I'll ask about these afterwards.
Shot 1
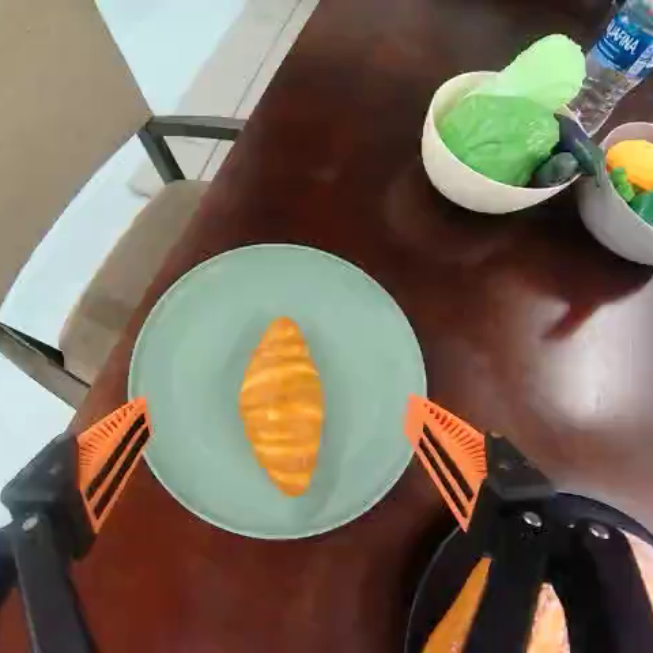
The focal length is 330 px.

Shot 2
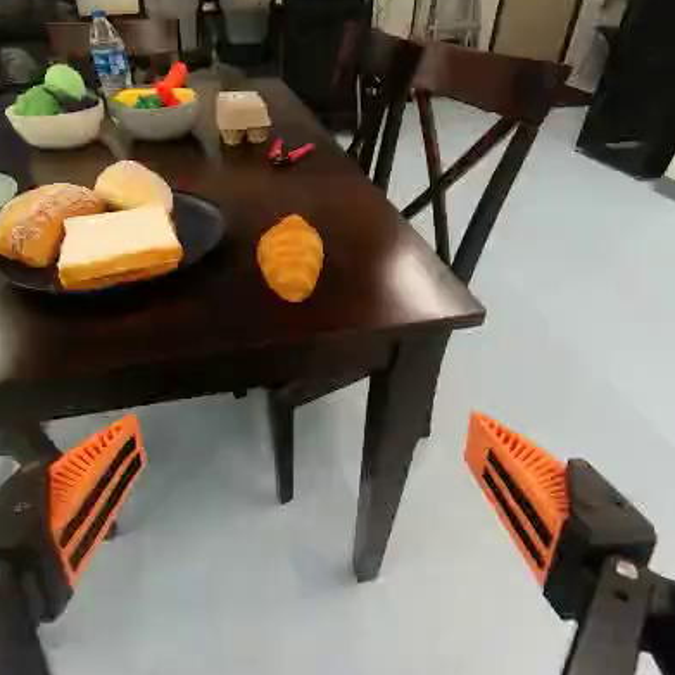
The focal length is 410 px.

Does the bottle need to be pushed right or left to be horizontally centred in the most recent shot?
right
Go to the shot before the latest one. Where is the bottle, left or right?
right
